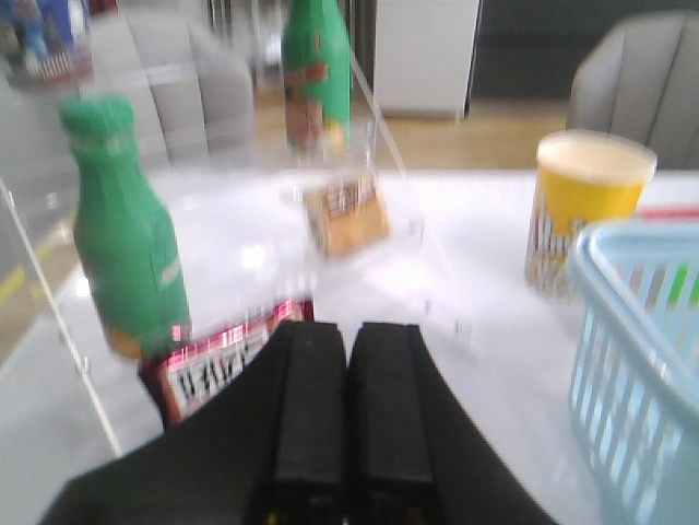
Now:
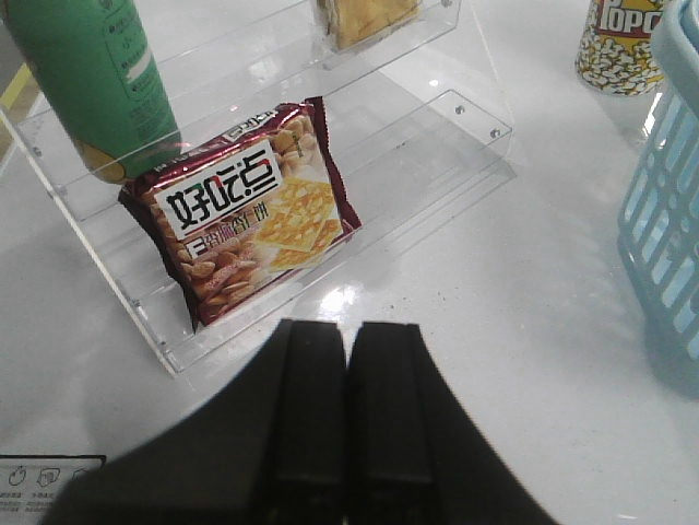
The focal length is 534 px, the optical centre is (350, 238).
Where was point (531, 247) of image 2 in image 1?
[495, 431]
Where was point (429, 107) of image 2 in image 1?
[402, 305]
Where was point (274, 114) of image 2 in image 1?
[272, 307]
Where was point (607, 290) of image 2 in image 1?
[566, 473]
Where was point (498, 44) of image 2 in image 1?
[459, 256]
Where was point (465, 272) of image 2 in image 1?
hidden
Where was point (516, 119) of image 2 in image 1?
[476, 318]
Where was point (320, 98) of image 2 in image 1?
[310, 297]
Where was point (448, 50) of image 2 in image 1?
[418, 260]
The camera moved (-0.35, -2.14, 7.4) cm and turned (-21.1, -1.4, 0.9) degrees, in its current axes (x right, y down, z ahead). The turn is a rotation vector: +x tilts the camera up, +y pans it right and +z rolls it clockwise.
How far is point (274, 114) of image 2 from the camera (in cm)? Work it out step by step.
In image 1: (272, 307)
Lens distortion: small
Corrected for the turn = (272, 307) rotated by (21.1, 1.4, -0.9) degrees = (283, 109)
Disparity in x = 283 - 274 = 9 px, too small to triangulate
Estimated depth ~ 35.7 cm
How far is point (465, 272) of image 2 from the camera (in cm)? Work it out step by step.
In image 1: hidden, so can't triangulate
Estimated depth ~ 42.4 cm
